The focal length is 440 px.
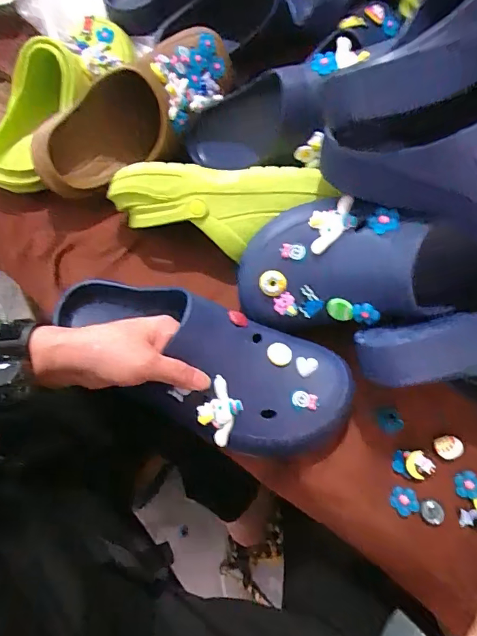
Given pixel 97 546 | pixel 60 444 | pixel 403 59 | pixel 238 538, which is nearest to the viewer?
pixel 403 59

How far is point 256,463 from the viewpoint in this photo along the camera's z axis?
490mm

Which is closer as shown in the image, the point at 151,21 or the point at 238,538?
the point at 151,21

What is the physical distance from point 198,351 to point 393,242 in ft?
0.629

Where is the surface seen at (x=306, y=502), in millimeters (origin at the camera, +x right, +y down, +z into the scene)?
(72, 196, 460)

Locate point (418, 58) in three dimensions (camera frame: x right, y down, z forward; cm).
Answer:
(13.0, -18.7, 31.3)

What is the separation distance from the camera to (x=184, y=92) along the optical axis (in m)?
0.522

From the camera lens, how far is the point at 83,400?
0.497 metres

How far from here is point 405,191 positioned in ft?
1.175

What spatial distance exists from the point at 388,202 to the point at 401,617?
13.28 inches

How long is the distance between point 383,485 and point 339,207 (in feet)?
0.885

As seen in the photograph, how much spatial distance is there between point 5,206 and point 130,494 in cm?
38.7

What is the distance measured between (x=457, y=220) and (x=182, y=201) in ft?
0.868

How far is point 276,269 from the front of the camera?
0.422 m

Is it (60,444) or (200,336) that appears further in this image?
(60,444)

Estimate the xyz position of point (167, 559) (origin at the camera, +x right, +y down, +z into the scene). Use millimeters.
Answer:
(-79, 271, 488)

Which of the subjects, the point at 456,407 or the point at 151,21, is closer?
the point at 456,407

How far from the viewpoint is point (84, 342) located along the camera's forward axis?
34.8 centimetres

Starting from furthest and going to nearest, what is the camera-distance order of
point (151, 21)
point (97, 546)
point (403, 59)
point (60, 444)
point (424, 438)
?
1. point (151, 21)
2. point (60, 444)
3. point (424, 438)
4. point (97, 546)
5. point (403, 59)

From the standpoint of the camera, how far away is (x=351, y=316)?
0.408 m

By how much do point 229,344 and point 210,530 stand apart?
0.720 metres

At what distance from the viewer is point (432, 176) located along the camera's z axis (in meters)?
0.338

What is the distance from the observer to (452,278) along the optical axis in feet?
1.305
